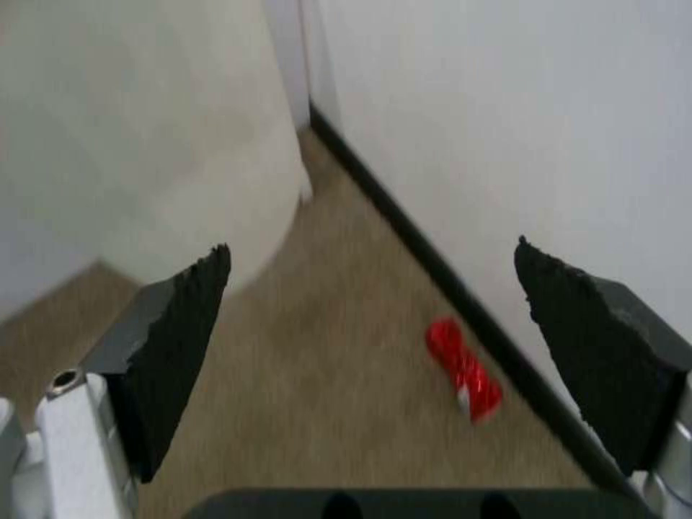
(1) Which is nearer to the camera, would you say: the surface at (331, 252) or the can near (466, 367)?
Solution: The can near (466, 367) is the nearer one.
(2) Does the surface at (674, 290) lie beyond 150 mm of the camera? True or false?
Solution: true
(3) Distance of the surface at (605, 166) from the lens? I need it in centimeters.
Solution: 30.3 cm or so.
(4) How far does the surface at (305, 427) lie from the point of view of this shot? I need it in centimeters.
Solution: It's 51.6 cm away.
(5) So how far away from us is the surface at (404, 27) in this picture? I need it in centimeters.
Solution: I'd say 44.4 cm.
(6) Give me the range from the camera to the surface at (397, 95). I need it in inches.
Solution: Looks like 20.1 in.
